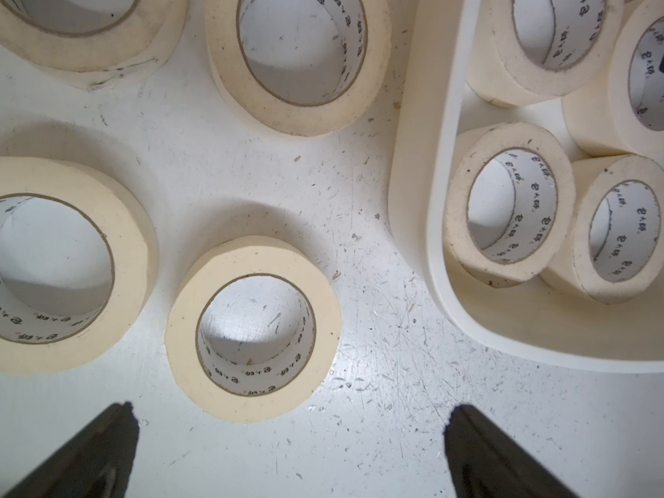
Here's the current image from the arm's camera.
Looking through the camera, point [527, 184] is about 28.5 centimeters away.
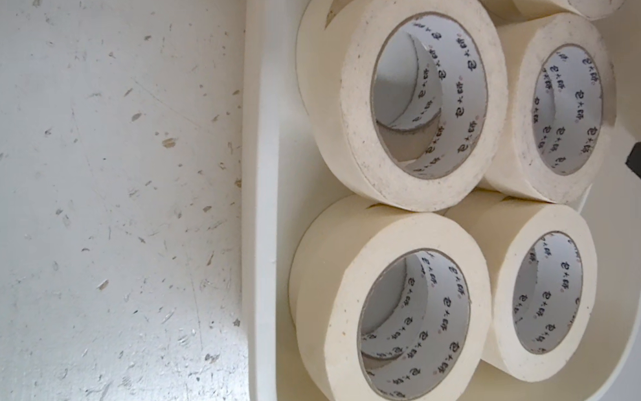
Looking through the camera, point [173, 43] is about 23.0 centimeters away.
